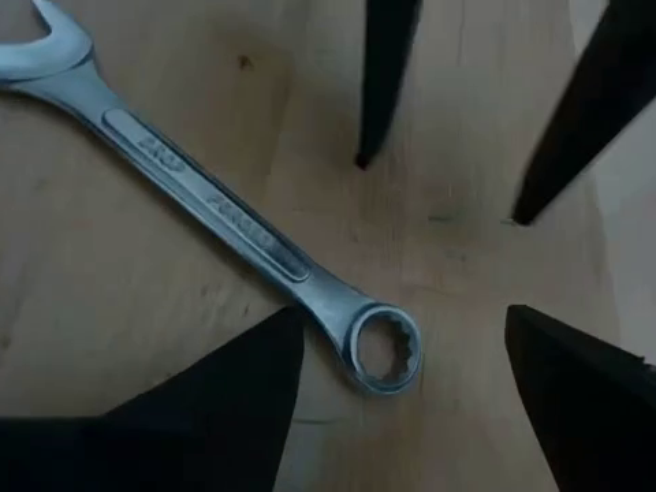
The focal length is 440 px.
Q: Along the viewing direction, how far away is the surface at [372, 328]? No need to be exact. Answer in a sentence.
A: From where the picture was taken, the surface at [372, 328] is about 12 cm away.
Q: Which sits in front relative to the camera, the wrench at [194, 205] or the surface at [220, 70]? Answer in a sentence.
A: Measured from the camera, the closer of the wrench at [194, 205] and the surface at [220, 70] is the wrench at [194, 205].
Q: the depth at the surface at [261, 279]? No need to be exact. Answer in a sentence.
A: The estimated depth of the surface at [261, 279] from the camera is 11 cm.
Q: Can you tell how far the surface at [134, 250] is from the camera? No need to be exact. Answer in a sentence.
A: The distance between the camera and the surface at [134, 250] comes out to 11 cm.
